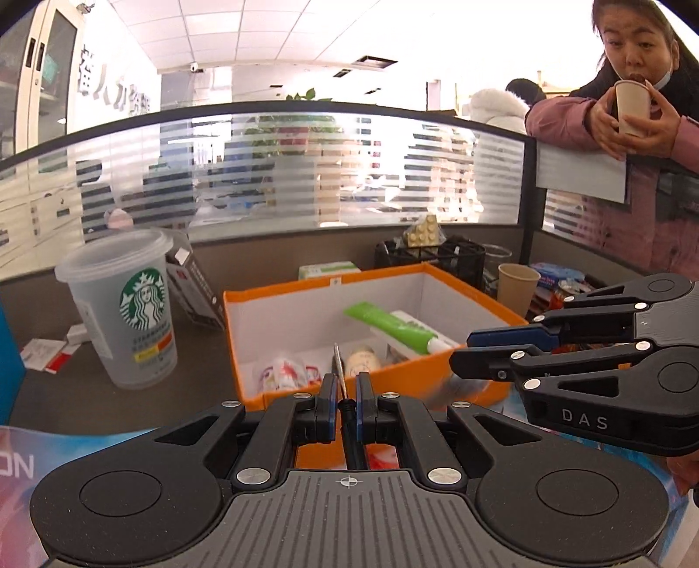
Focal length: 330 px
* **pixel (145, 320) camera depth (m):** 0.329
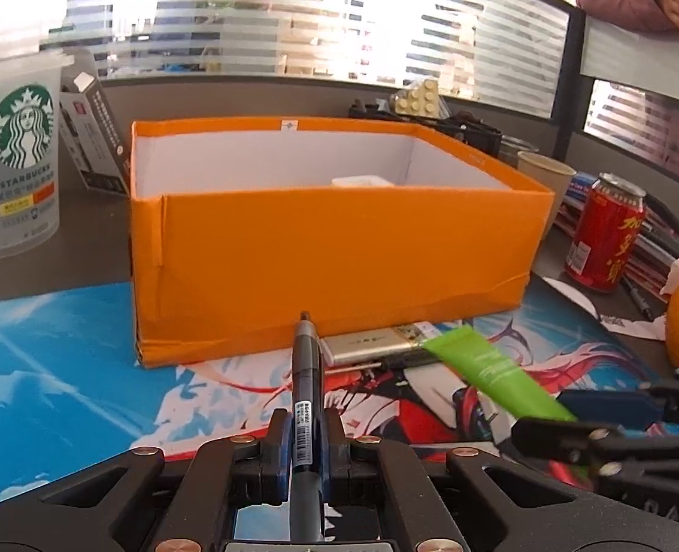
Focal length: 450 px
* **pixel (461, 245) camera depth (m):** 0.286
